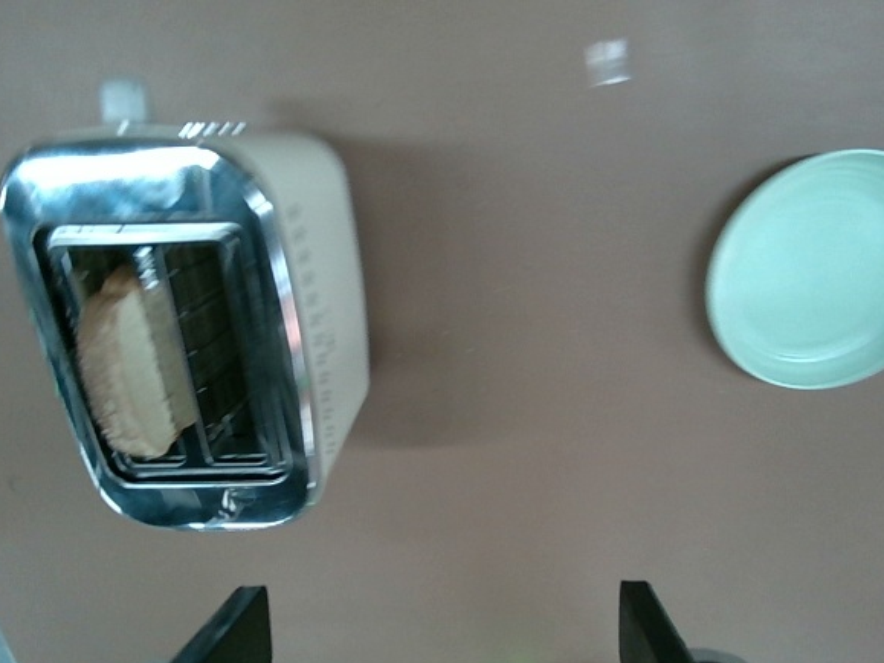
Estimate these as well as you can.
### To put the toaster dead centre, is aiming the camera a bit more to the right the correct fix?
no

### Swiping the toaster away from the gripper: left or right, from the camera's view?
left

